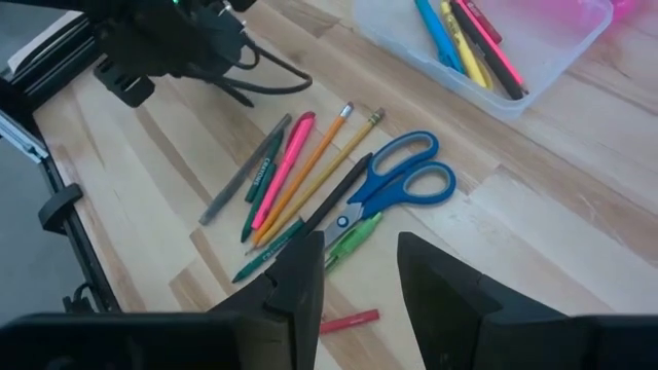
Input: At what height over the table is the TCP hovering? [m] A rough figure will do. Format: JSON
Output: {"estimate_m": 0.19}
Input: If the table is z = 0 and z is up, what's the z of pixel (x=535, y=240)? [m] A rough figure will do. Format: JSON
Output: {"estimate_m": 0.00}
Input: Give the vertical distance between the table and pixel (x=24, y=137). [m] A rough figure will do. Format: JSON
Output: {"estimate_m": 0.02}
